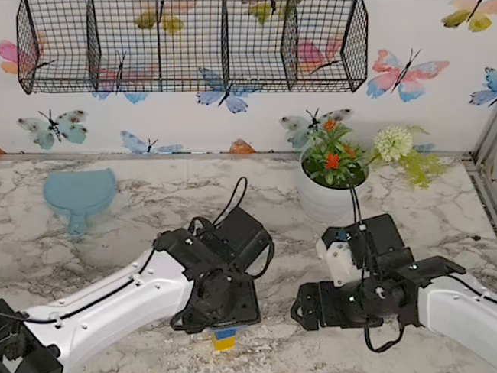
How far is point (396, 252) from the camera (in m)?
0.723
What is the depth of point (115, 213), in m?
1.144
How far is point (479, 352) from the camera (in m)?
0.571
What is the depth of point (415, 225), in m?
1.128
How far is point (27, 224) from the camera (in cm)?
112.7
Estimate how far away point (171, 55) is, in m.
1.032
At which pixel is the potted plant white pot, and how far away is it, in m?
(333, 170), 1.016 m
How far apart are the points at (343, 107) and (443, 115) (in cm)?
20.8
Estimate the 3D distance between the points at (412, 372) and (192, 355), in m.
0.355
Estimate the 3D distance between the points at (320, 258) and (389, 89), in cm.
47.0
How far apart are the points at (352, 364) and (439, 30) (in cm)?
61.5
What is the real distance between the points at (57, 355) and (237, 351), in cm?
51.9
